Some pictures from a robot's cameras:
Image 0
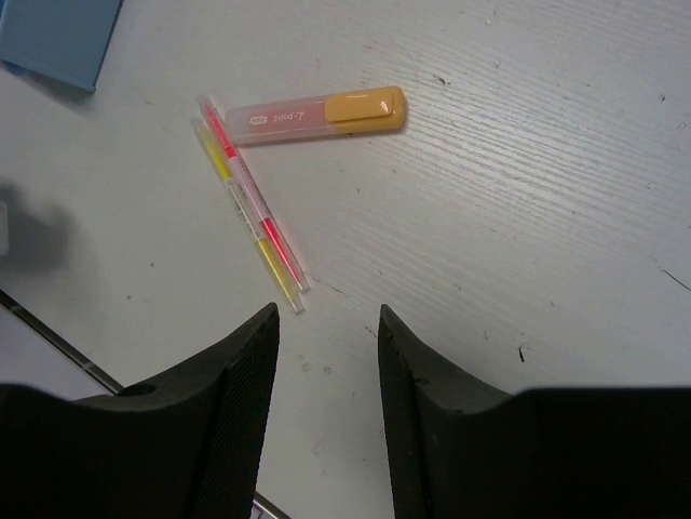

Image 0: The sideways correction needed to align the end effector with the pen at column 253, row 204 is 5 cm to the left.
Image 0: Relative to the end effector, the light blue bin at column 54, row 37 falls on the left.
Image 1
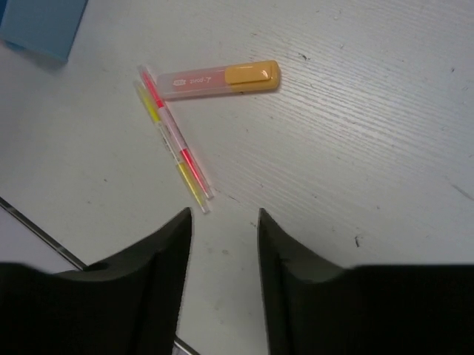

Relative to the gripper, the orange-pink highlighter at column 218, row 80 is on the left.
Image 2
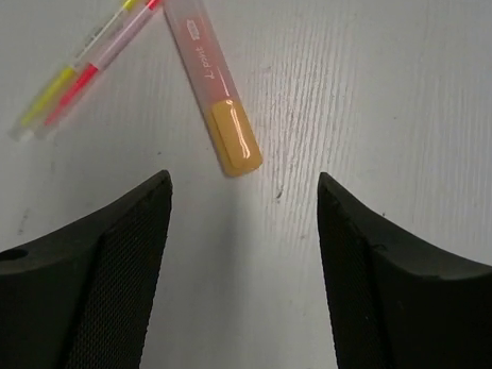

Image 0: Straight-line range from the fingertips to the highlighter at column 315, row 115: 15 cm.
